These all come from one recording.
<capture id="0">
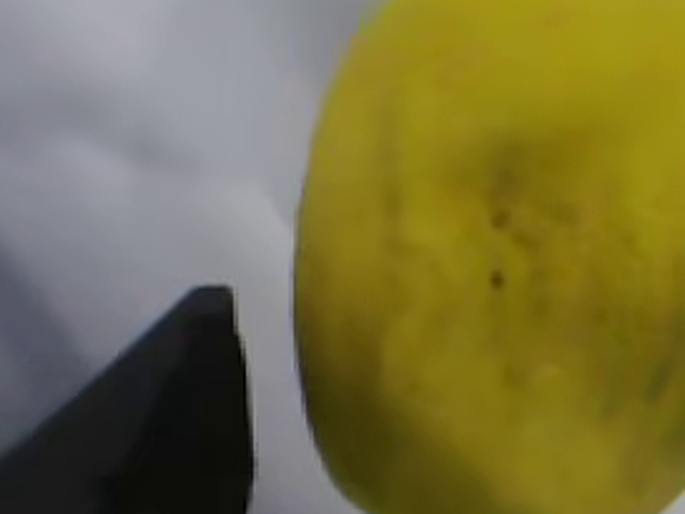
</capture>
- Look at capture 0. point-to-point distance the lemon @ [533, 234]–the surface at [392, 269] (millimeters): 13
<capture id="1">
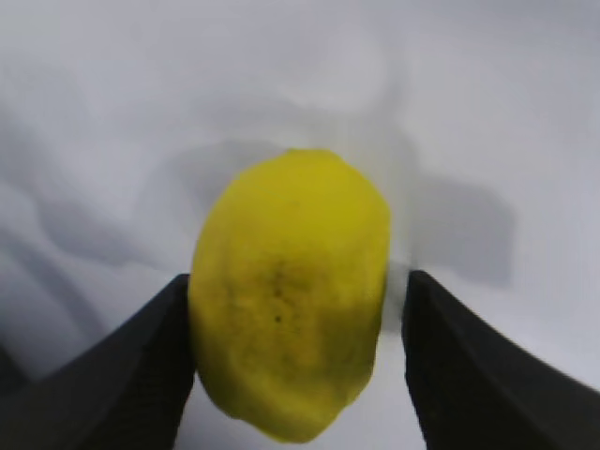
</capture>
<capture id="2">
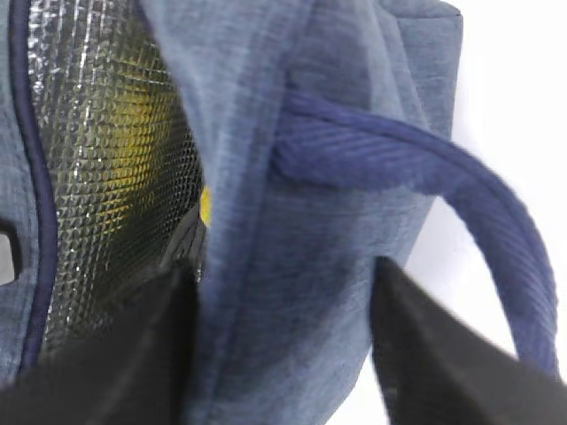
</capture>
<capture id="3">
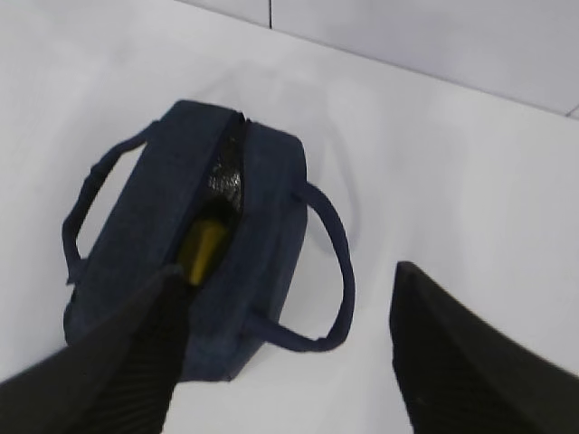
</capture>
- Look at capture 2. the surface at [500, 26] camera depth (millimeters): 216
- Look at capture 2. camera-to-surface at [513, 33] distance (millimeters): 213
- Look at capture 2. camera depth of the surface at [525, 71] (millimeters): 211
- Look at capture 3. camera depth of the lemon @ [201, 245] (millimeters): 418
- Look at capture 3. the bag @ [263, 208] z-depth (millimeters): 322
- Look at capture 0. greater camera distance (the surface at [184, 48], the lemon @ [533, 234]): surface at [184, 48]
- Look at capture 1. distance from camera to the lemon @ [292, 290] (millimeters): 87
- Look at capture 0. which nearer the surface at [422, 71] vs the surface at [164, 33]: surface at [422, 71]
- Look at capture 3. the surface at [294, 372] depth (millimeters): 458
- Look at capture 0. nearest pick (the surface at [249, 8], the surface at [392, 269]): surface at [392, 269]
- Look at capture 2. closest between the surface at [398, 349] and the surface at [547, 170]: surface at [398, 349]
